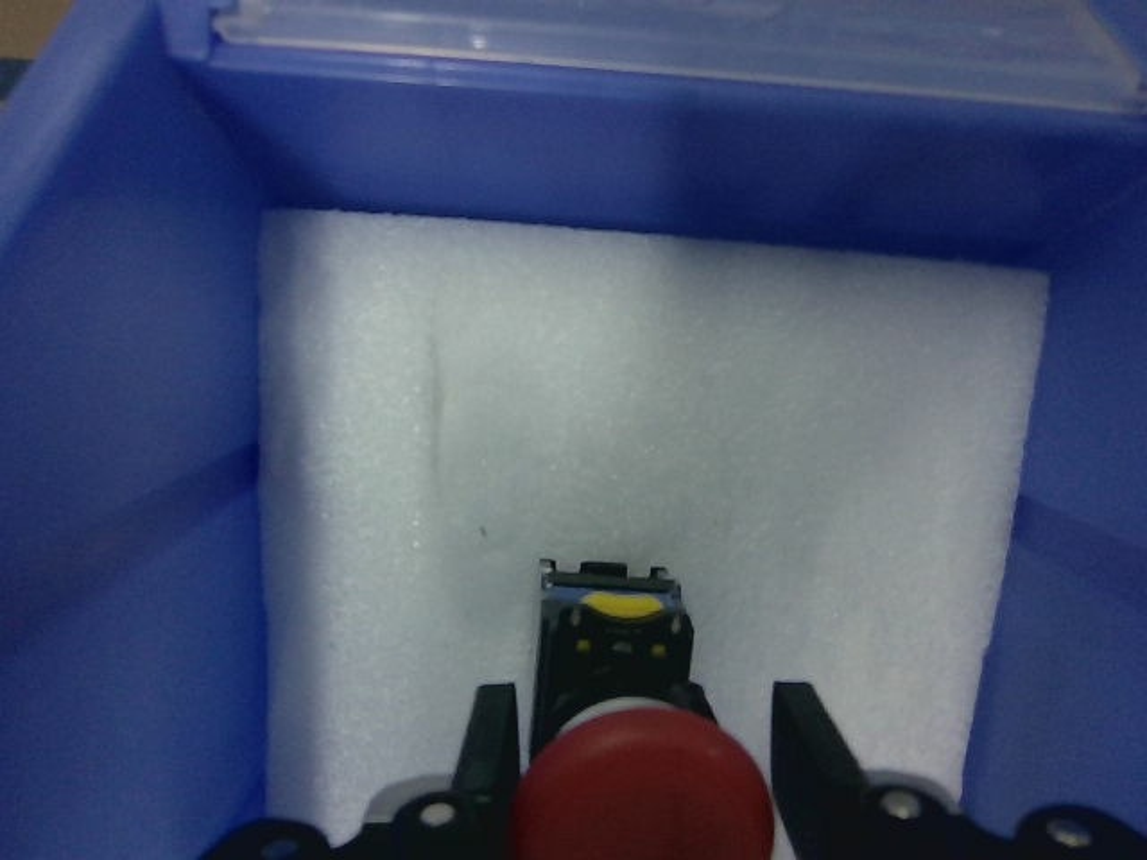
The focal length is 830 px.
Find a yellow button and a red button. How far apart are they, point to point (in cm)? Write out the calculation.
Yellow button: pixel (631, 608), depth ≈ 19.4 cm
Red button: pixel (647, 783), depth ≈ 13.1 cm
Gap in the image plane ≈ 1.5 cm
Depth gap = 19.4 − 13.1 = 6.3 cm
Straight-line distance = √(gap in the image plane² + depth gap²) = √(1.5² + 6.3²) = 6.5 cm
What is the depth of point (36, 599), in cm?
16.0
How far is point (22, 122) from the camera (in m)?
0.157
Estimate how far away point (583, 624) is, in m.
0.189
